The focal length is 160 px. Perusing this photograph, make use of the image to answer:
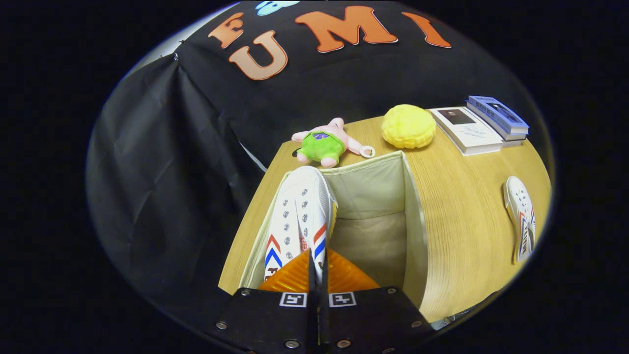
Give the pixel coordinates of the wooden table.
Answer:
(462, 206)

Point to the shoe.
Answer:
(300, 216)

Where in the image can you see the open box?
[415, 221]

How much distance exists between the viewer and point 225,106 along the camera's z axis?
0.73 m

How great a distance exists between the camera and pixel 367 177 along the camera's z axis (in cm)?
23.8

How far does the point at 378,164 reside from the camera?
0.22 m

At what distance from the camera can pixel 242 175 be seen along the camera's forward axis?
0.92 metres

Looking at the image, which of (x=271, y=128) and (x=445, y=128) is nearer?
(x=445, y=128)

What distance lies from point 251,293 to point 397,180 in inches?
9.46

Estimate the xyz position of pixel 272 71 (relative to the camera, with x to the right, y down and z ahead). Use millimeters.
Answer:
(-222, -612, 564)

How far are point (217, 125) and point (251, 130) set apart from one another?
0.22 m

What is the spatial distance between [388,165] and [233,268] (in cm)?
49.5

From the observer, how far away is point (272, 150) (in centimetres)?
98.0

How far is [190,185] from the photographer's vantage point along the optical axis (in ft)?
1.99

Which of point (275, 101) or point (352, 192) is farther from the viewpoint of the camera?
point (275, 101)

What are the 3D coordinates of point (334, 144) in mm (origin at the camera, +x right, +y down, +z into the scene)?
(43, -124, 436)

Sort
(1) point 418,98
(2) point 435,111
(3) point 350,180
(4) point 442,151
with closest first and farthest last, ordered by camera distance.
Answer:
(3) point 350,180, (4) point 442,151, (2) point 435,111, (1) point 418,98

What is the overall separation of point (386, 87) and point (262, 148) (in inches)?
32.21

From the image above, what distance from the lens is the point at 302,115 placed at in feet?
2.49

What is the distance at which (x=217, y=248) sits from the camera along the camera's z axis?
674mm
